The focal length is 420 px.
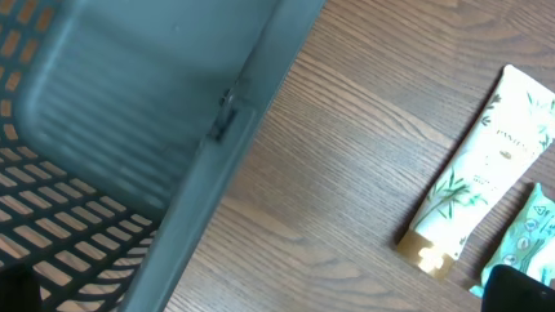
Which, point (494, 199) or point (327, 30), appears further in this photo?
point (327, 30)

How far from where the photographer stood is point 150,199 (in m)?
0.418

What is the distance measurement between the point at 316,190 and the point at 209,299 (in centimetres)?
16.2

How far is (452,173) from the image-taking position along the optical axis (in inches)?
15.85

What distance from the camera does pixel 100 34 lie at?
420mm

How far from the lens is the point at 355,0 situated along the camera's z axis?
432 millimetres

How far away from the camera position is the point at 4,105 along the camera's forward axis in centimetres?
39.7

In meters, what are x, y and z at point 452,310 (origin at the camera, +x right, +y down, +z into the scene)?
(0.172, 0.152, 0.426)

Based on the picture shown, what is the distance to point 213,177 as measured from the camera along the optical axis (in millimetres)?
156

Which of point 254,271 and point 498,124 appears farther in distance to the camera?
point 254,271

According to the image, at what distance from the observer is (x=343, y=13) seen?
1.418 ft

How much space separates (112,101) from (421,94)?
0.314 meters

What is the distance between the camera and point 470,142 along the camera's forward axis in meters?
0.401

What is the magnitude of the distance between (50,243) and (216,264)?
0.630ft

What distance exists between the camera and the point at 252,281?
0.441m

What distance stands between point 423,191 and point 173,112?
263mm

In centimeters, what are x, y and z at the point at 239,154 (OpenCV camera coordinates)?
(-1.5, -0.1, 16.0)

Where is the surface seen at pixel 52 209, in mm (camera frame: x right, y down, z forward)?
(-180, 43, 325)

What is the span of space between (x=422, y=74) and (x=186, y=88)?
23.8 cm

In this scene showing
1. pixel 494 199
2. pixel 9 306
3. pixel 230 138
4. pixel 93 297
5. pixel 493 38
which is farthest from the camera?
pixel 493 38

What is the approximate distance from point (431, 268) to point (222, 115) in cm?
29.8

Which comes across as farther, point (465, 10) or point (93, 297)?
point (465, 10)

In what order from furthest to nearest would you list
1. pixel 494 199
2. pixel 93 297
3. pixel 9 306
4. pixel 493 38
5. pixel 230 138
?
pixel 493 38, pixel 494 199, pixel 93 297, pixel 230 138, pixel 9 306
